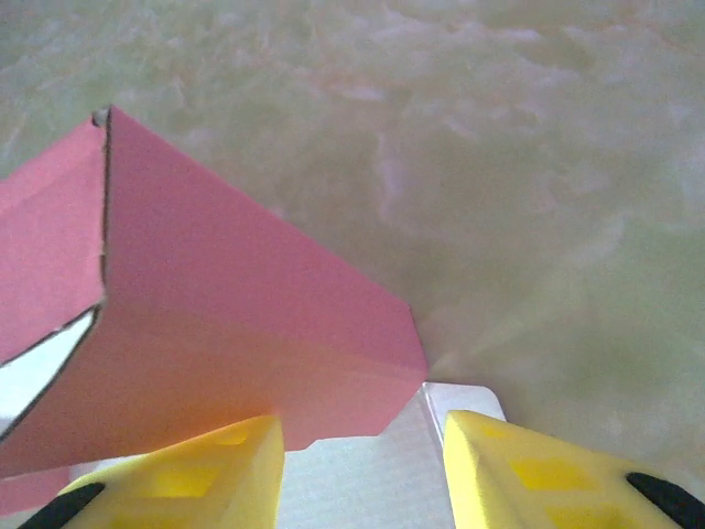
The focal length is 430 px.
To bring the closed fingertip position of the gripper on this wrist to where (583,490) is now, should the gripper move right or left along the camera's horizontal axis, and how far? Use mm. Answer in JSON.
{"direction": "right", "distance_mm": 31}

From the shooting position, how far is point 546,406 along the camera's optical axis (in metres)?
0.140

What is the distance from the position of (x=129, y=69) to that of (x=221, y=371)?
0.951ft

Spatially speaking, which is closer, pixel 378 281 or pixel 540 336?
pixel 540 336

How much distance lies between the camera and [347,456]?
0.162 m

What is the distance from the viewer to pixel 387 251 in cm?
17.7

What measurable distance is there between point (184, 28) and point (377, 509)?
0.292m

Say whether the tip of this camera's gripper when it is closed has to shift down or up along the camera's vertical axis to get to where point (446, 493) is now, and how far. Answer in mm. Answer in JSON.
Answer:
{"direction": "down", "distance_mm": 41}

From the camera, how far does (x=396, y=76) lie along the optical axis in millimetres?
197

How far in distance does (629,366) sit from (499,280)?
0.048m

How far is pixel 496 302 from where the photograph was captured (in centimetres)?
15.5

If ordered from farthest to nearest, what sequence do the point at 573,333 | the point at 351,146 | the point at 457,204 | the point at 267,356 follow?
the point at 351,146
the point at 457,204
the point at 573,333
the point at 267,356

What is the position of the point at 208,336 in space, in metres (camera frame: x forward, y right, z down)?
(0.064, -0.022, 0.011)

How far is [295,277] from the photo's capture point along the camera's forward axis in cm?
9.3

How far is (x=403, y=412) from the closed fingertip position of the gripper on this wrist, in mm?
69

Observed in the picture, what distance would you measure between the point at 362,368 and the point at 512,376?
0.213ft

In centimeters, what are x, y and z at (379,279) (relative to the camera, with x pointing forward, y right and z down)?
(17.5, 1.0, 0.6)

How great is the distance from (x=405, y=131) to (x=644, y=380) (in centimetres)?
12.9

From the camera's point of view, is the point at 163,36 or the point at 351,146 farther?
the point at 163,36

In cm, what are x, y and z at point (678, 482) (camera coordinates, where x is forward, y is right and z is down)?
(12.2, 9.3, 6.2)

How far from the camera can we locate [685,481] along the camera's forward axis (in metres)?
0.122

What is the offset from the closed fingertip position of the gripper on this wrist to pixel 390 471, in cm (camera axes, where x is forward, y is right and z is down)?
(6.1, 1.1, 3.8)

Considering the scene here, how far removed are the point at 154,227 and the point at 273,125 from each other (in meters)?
0.173

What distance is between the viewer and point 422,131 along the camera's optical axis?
0.184 metres

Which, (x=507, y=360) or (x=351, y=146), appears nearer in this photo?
(x=507, y=360)

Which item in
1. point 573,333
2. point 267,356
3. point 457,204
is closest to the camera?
point 267,356

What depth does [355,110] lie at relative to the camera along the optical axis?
0.201 metres
